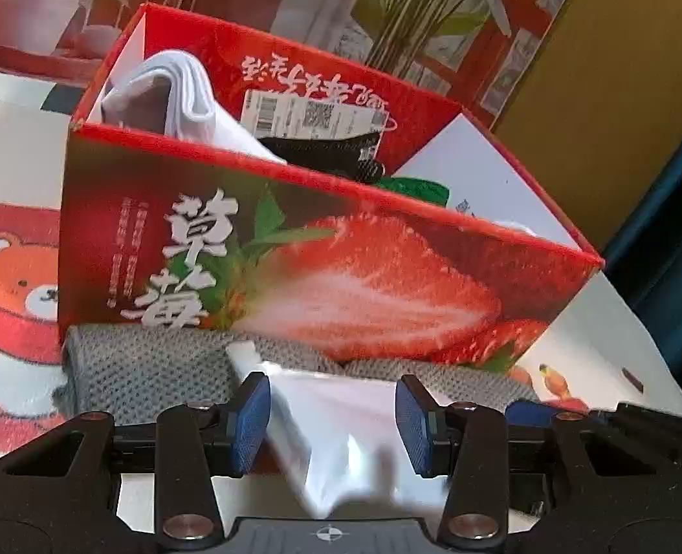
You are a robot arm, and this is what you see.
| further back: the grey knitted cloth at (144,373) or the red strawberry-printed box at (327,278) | The red strawberry-printed box. |
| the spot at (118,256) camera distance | 190 mm. |
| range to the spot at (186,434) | 87 mm. |
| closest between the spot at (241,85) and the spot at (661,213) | The spot at (241,85). |
